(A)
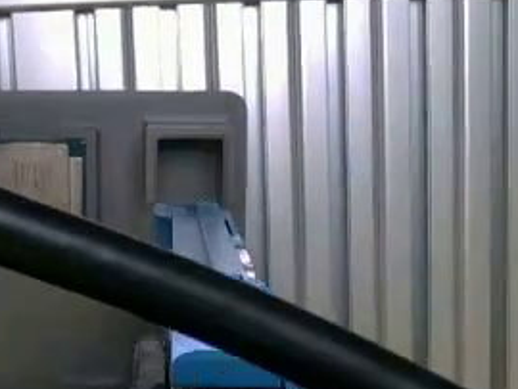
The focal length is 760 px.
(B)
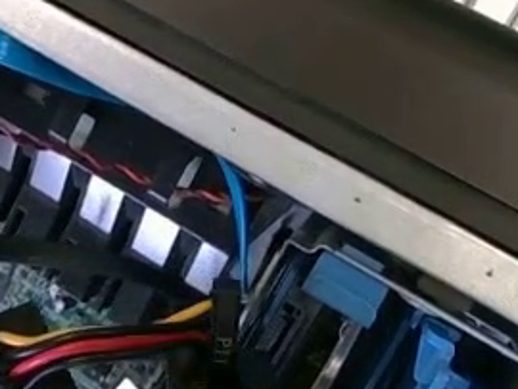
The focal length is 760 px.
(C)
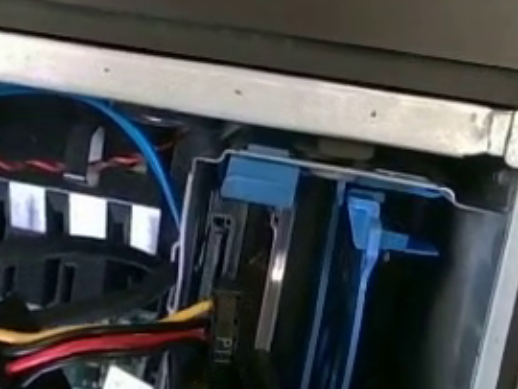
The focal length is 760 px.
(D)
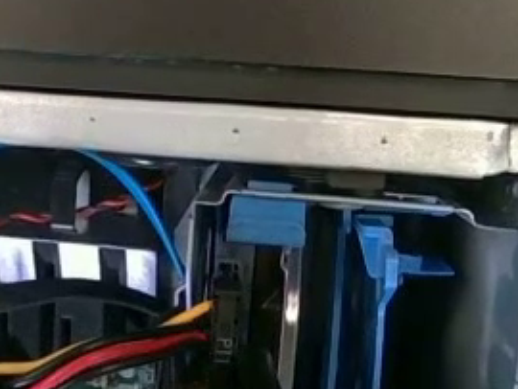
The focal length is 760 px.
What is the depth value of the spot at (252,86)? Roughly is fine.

roughly 15 cm

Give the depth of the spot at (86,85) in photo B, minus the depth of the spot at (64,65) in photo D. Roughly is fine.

3 cm

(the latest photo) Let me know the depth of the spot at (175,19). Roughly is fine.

roughly 14 cm

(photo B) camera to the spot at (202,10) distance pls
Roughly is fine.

roughly 15 cm

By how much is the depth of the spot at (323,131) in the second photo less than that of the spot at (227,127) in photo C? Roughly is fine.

3 cm

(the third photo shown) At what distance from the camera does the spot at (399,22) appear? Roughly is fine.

roughly 15 cm

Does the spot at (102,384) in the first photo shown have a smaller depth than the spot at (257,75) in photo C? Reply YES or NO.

NO

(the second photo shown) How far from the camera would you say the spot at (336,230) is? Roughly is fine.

roughly 18 cm

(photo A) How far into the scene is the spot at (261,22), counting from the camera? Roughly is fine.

roughly 36 cm

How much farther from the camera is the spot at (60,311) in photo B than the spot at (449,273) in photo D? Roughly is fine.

13 cm

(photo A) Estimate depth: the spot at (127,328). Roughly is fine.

roughly 37 cm

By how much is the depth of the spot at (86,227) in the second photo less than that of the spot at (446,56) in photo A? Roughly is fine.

13 cm

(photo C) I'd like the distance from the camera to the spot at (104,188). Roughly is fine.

roughly 23 cm

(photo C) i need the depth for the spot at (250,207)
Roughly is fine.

roughly 18 cm

